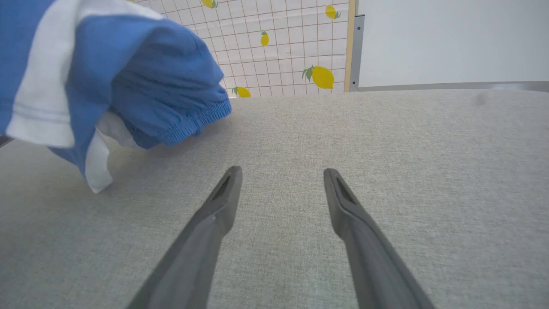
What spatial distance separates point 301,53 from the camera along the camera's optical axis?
75.1cm

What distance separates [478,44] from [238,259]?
3.652 ft

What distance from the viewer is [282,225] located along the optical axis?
16.0 centimetres

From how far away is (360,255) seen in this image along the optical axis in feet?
0.220

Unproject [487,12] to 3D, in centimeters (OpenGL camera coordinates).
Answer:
(74.4, 49.4, -69.8)

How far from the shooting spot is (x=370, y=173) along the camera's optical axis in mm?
186

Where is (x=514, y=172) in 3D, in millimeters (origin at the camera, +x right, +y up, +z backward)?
(200, -16, -168)

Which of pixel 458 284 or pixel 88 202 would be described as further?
pixel 88 202

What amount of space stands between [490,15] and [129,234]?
3.820ft

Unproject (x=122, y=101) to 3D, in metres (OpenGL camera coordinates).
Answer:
(-0.143, 0.049, -0.196)

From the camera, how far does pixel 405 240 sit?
138 mm

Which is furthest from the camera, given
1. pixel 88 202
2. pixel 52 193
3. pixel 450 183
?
pixel 52 193

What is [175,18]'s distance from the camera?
74.9 cm

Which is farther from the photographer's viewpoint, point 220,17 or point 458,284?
point 220,17

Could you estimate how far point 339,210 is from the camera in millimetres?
83

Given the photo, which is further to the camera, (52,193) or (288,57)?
(288,57)

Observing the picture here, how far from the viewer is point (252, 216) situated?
170 mm

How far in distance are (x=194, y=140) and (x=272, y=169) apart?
0.390 feet

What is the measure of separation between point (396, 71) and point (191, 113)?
0.941 metres

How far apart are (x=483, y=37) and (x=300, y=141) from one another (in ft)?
3.254

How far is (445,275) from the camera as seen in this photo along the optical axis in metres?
0.120

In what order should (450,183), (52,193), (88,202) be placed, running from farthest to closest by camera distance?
(52,193), (88,202), (450,183)

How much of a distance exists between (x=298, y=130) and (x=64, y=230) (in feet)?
0.832
